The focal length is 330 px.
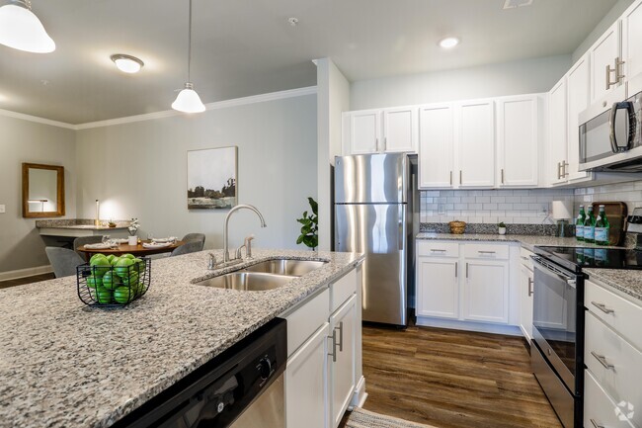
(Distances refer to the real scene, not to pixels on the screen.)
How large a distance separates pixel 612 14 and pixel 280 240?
12.8 ft

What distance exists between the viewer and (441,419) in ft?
6.10

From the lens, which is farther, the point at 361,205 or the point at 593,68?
the point at 361,205

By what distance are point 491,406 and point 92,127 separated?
277 inches

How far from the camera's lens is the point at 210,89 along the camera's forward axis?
425 centimetres

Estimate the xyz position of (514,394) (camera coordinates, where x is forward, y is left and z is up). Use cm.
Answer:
(209, -124, -116)

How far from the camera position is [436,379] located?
2.28m

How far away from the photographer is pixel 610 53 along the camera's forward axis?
2020mm

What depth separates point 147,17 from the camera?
2668 millimetres

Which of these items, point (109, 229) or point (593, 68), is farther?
point (109, 229)

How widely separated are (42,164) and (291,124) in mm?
4621

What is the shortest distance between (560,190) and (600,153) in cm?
155

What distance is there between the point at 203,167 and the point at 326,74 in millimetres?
2505

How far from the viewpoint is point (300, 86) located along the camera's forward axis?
4.20 metres

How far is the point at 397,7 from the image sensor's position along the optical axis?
2521 mm

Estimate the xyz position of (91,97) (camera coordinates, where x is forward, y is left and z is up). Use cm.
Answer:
(454, 319, 162)

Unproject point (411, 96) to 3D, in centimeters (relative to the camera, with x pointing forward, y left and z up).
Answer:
(378, -105, 136)

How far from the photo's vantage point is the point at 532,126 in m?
3.12

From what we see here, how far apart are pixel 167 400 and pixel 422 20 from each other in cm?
308

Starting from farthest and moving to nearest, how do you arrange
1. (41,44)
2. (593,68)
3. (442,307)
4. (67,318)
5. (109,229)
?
(109,229) → (442,307) → (593,68) → (41,44) → (67,318)

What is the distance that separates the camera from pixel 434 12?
2586mm

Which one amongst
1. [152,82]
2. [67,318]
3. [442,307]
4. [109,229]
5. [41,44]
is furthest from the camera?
[109,229]

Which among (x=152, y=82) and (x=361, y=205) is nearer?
(x=361, y=205)
